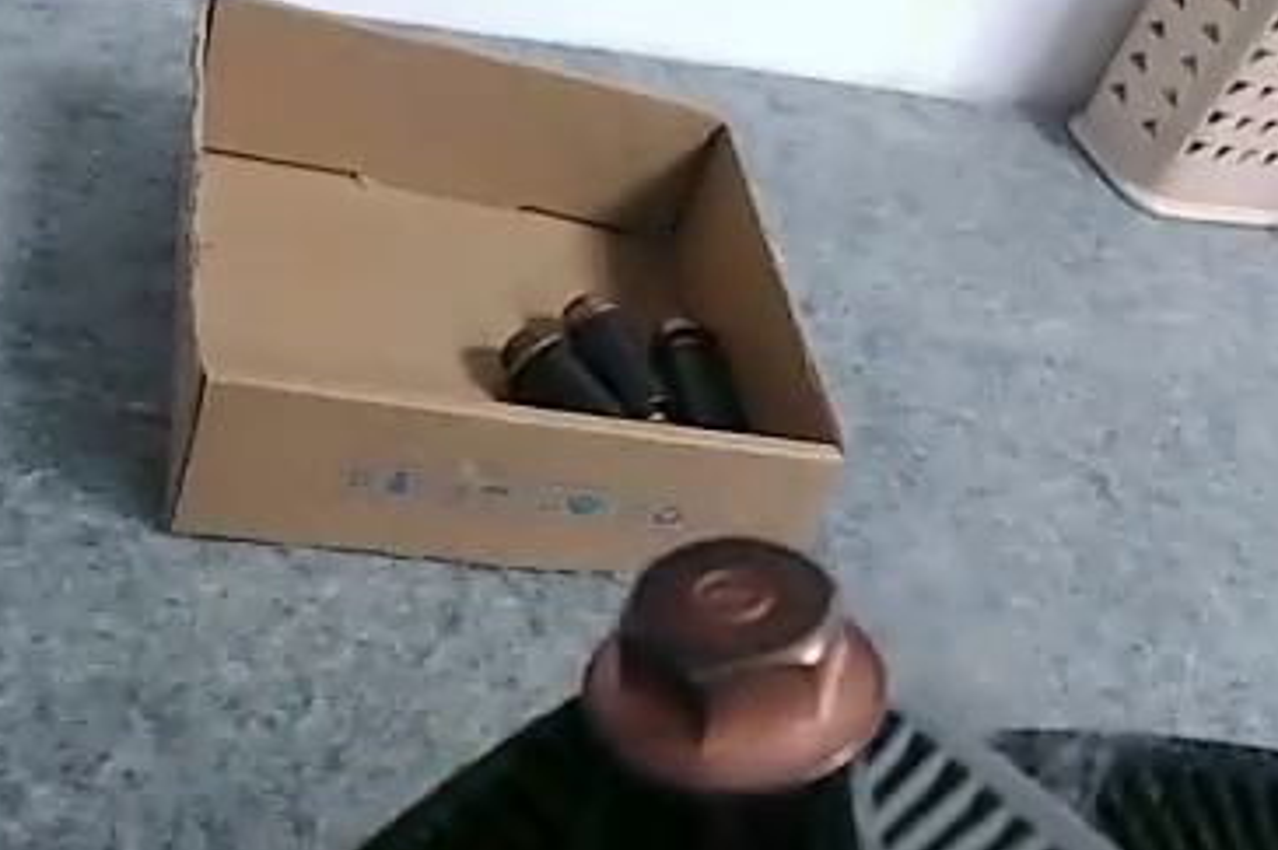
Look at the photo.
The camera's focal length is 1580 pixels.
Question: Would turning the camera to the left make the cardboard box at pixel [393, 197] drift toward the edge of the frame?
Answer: No

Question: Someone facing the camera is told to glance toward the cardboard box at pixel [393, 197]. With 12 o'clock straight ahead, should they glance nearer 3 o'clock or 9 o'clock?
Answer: 3 o'clock

